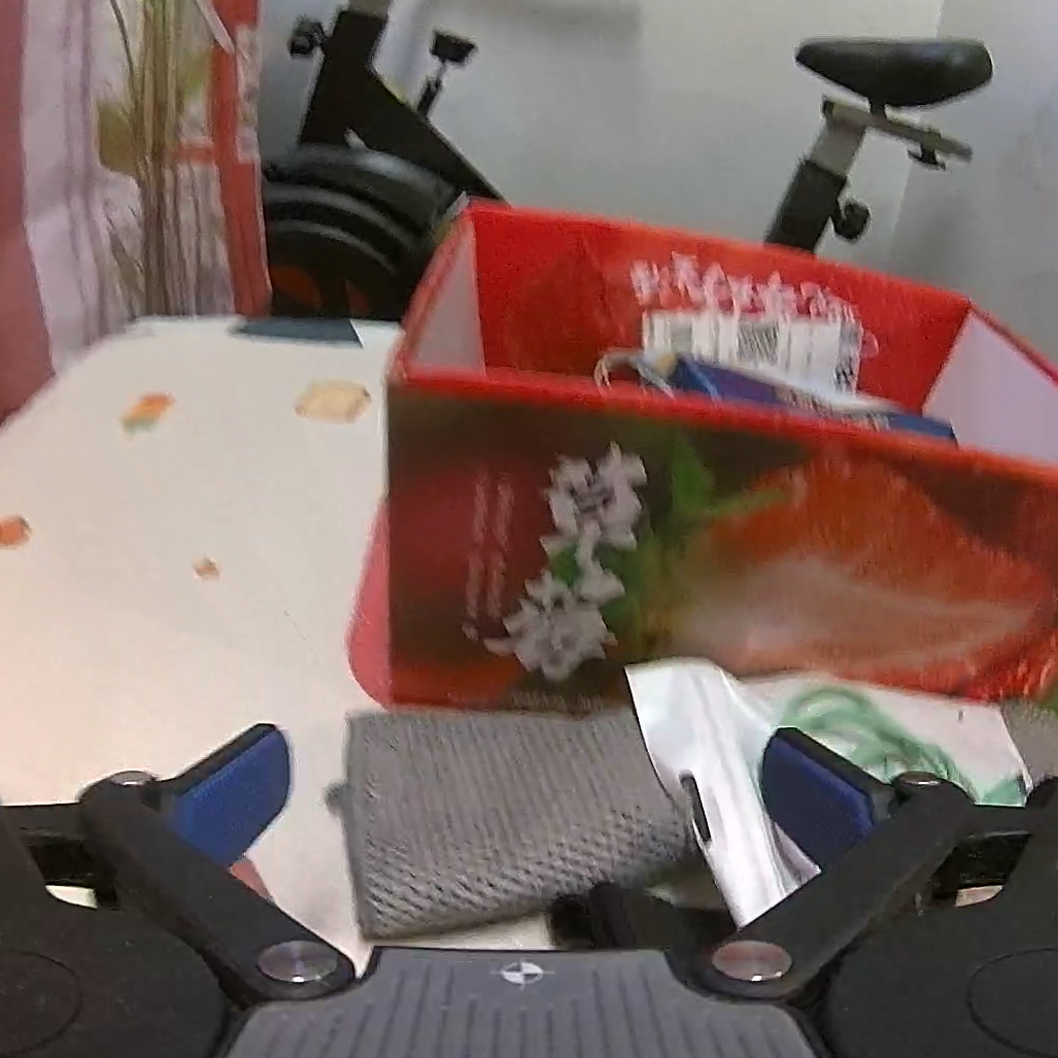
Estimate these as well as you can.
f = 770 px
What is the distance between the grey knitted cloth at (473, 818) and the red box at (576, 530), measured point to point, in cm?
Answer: 9.0 cm
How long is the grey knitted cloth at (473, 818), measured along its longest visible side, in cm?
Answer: 9.5 cm
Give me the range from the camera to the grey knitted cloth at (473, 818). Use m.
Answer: 0.216 m
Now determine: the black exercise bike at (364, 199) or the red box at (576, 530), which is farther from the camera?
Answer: the black exercise bike
